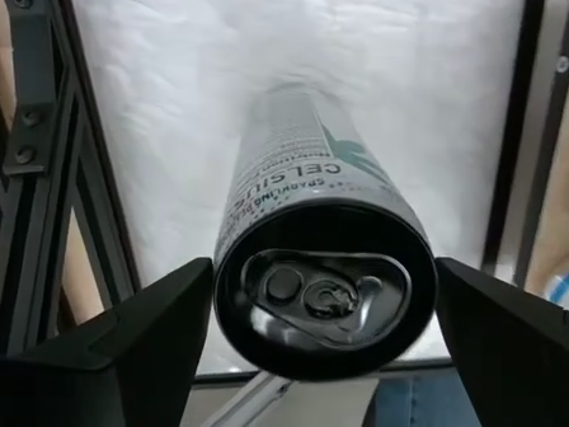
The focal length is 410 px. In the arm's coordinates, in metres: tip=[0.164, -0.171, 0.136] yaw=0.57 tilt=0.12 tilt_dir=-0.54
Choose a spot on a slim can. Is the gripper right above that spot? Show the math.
Slim can: at (324, 287)
Spot straight below the gripper: (319, 274)
Offset right in the picture ≈ -0.001 m
Offset up in the picture ≈ 0.003 m
Picture right, in the arm's axes = (cos(yaw), sin(yaw)) = (cos(0.57), sin(0.57)) = (0.842, 0.540)
Picture up, in the arm's axes = (-sin(yaw), cos(yaw)) = (-0.540, 0.842)
Move = offset right · picture right + offset up · picture up = -0.001 · (0.842, 0.540) + 0.003 · (-0.540, 0.842) = (-0.002, 0.002) m
Target = tip + move = (0.164, -0.171) + (-0.002, 0.002) = (0.162, -0.169) m
Distance to move = √((-0.002)² + 0.002²) = 0.003 m
Lined up (within 0.02 m)? 0.003 < 0.02, so yes
